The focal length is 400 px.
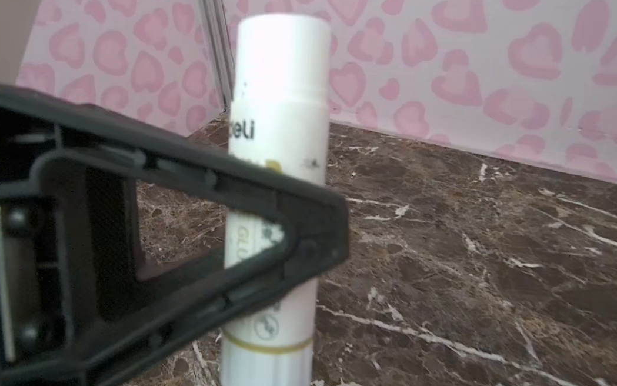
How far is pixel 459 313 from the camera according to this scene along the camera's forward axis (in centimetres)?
39.9

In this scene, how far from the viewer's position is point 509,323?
1.274 feet

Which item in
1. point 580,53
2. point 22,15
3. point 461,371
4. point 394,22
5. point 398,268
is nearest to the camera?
point 22,15

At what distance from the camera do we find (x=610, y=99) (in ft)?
1.712

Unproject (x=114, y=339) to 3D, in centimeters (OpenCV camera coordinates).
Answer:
(-4.1, 2.9, 7.8)

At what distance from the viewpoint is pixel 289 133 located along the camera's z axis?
3.63 inches

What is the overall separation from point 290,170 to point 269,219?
0.013m

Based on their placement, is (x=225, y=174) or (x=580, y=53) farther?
(x=580, y=53)

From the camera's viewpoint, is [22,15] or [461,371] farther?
[461,371]

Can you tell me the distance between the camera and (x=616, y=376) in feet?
1.149

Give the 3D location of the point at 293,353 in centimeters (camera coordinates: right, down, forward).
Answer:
(-0.5, 3.7, 9.8)

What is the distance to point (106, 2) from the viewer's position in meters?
0.612

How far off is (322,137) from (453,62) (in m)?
0.554

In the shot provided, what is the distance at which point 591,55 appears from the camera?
0.509m

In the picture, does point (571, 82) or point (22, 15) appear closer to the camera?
point (22, 15)

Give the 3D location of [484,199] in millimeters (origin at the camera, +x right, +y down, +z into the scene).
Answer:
(204, 7, 520)

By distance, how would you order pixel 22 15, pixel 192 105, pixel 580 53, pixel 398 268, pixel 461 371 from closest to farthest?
pixel 22 15 < pixel 461 371 < pixel 398 268 < pixel 580 53 < pixel 192 105

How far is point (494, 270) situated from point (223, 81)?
627mm

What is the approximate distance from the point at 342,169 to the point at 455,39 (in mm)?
222

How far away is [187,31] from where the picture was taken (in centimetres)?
75.7

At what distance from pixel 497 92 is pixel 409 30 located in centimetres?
14.4

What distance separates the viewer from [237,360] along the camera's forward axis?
0.098 metres

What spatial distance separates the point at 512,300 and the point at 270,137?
0.384 m
